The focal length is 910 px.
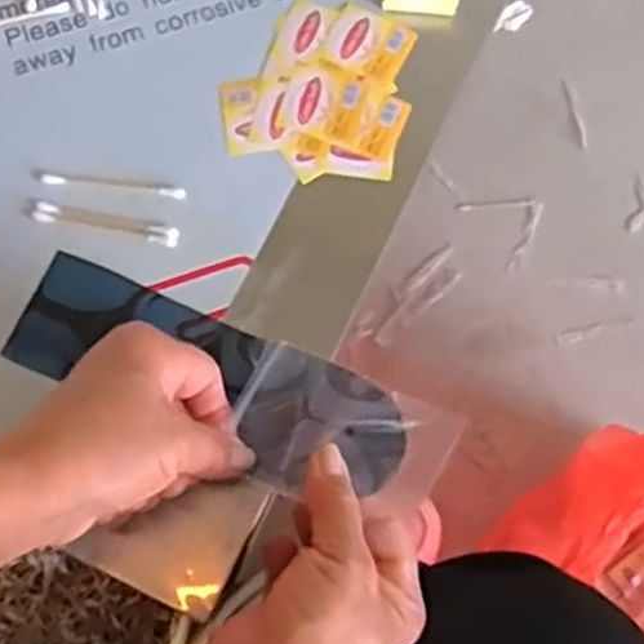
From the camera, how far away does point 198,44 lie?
49.0 cm

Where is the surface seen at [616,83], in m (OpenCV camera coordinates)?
(0.337, -0.275, 1.043)

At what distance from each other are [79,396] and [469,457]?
1.955 ft

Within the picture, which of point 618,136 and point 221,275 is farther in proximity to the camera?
point 618,136

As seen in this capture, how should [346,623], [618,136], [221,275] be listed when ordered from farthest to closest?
[618,136] → [221,275] → [346,623]

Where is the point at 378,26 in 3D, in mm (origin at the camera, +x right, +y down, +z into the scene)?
(31, -163, 494)

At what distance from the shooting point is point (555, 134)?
3.313 feet

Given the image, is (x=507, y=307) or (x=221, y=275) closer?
(x=221, y=275)

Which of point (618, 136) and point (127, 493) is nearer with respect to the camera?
point (127, 493)

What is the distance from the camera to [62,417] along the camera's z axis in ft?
1.137

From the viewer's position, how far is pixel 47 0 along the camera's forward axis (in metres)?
0.490

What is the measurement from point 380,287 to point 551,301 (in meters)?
0.175

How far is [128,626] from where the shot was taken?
79.5cm

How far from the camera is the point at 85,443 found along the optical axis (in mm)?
341

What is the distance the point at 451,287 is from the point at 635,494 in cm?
36.3

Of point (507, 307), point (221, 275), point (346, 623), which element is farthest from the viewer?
point (507, 307)

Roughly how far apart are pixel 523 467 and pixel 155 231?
0.563 meters

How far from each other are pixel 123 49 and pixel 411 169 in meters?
0.171

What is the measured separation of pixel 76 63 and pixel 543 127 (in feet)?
2.146

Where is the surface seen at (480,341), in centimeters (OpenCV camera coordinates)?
(15.8, 1.8, 91.9)

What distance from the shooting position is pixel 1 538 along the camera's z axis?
0.330m

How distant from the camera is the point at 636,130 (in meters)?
1.035

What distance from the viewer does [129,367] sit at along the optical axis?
0.362m
